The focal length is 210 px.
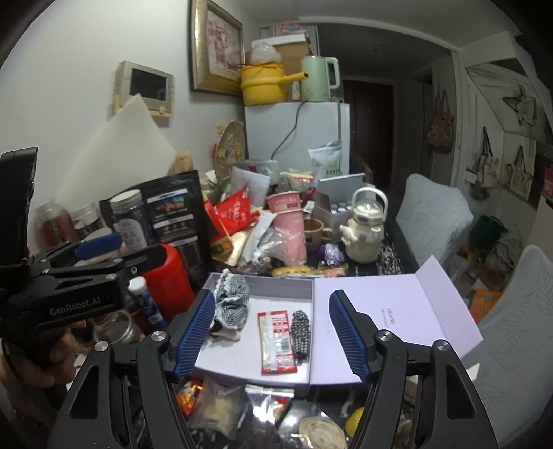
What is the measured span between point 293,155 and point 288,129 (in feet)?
0.436

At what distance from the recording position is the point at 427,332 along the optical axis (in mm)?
246

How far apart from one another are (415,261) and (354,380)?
1.493ft

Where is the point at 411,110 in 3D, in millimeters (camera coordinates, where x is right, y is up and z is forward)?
(2115, 1907, 2291)

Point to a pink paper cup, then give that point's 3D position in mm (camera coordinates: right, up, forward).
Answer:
(289,221), at (39, 33, 493)

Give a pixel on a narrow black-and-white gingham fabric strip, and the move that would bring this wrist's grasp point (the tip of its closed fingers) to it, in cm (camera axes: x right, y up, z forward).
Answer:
(300, 330), offset (4.8, -13.1, 22.0)

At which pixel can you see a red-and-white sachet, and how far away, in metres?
(278,342), 0.341 metres

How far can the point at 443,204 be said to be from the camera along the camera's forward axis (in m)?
0.512

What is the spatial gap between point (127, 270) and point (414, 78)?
139.88 inches

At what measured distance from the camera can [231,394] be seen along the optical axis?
0.748 feet

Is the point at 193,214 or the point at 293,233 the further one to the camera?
the point at 293,233

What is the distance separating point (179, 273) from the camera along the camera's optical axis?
360mm

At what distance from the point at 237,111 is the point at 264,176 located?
27.70 inches

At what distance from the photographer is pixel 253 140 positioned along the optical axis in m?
0.992

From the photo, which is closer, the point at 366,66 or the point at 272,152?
the point at 272,152

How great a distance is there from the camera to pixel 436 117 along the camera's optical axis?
1402 mm

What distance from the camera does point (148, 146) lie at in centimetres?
47.6

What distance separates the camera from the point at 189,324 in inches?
3.53

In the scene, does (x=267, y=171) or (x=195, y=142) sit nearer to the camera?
(x=267, y=171)

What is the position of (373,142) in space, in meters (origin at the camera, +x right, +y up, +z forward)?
(1.773, 1.648, 3.189)
